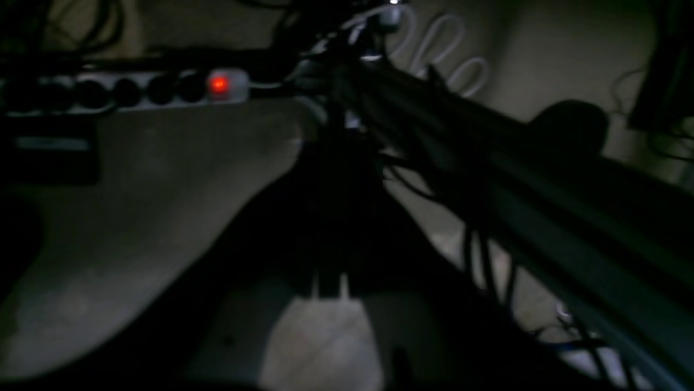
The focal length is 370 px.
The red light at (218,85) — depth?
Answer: Depth: 506 mm.
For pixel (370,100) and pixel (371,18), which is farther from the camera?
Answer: Pixel (371,18) is further away.
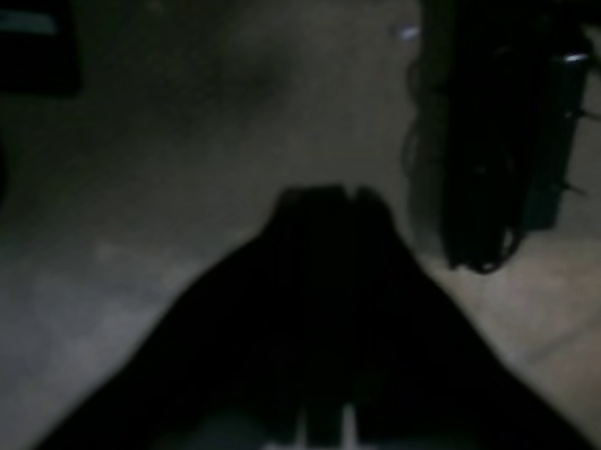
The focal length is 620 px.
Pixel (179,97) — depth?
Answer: Depth: 671 mm.
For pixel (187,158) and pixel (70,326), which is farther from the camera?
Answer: Pixel (70,326) is further away.
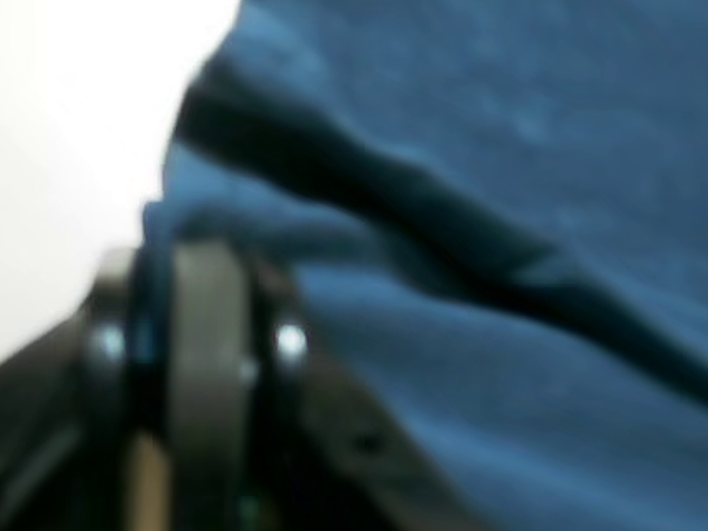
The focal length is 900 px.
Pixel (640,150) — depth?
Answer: Depth: 240 mm.
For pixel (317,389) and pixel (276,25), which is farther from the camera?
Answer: Pixel (276,25) is further away.
